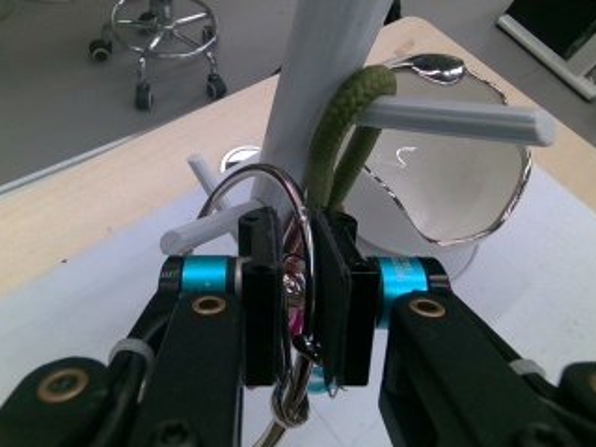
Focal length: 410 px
Question: For the longer peg located at (x=455, y=118) to come late in a sideways sweep across the picture, which side should the sweep start on, left or right?
A: right B: left
Answer: B

Question: Imagine a barrier running down the left edge of the frame. Which would be nearer to it sideways, the longer peg located at (x=455, y=118) or the short peg located at (x=209, y=231)?
A: the short peg B: the longer peg
Answer: A

Question: If you crop this photo a little at a time from the top edge, which of the longer peg located at (x=455, y=118) or the short peg located at (x=209, y=231) gets cut off first?
A: the short peg B: the longer peg
Answer: B

Question: Which of the short peg located at (x=209, y=231) or the longer peg located at (x=455, y=118) would a wiper moving downward from the image's top border reach sooner?
A: the longer peg B: the short peg
Answer: A

